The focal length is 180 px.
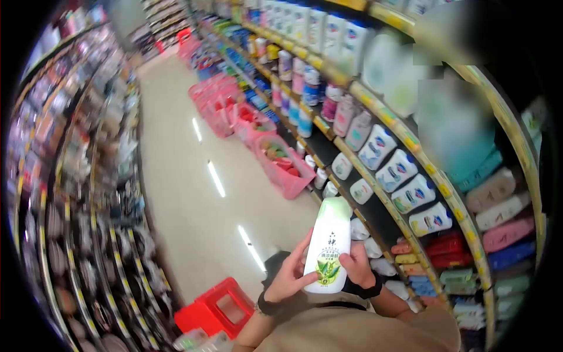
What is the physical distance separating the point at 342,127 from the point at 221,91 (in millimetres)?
1352

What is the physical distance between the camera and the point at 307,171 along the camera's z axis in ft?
3.995

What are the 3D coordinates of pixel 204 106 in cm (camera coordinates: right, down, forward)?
(-70.9, -61.7, 151.8)

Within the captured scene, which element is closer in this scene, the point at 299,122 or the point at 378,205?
the point at 378,205

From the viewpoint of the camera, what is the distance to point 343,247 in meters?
0.247

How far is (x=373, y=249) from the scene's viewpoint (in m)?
0.891

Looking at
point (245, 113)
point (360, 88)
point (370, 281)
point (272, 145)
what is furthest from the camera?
point (245, 113)

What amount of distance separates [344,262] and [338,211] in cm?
8.0

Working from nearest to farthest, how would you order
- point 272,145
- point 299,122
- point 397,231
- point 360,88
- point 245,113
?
point 360,88, point 397,231, point 299,122, point 272,145, point 245,113

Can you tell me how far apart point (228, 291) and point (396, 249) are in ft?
3.578

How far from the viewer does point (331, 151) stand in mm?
976

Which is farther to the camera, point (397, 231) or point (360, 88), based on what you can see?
point (397, 231)

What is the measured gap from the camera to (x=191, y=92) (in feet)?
5.265

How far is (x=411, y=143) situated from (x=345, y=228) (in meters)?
0.349

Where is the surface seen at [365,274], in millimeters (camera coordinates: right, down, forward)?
(144, 172, 243)

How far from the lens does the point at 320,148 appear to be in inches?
40.85

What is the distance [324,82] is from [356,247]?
2.124 ft

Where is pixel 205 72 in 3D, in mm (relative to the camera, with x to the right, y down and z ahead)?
(-938, -1263, 1890)

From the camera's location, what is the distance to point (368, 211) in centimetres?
89.1

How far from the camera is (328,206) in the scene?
0.842 ft

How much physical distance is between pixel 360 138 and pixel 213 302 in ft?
3.532

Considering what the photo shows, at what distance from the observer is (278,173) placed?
1219mm

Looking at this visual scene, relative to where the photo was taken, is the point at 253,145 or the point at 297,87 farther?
the point at 253,145
